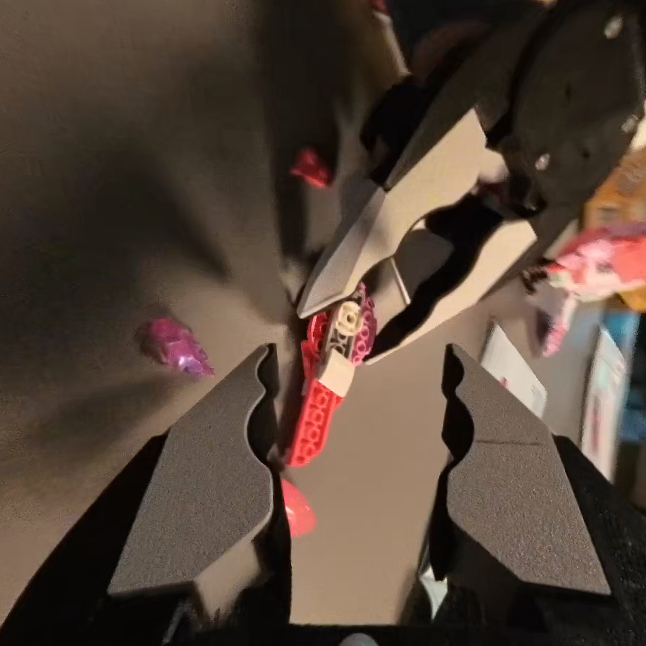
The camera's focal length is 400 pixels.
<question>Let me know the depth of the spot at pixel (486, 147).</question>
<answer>roughly 17 cm</answer>
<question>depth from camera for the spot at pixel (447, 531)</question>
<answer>roughly 6 cm</answer>
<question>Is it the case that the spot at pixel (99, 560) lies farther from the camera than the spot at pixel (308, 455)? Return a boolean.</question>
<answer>false</answer>
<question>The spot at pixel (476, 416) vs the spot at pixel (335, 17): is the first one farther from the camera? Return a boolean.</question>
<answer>false</answer>
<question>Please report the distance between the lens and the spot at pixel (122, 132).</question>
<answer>roughly 15 cm</answer>
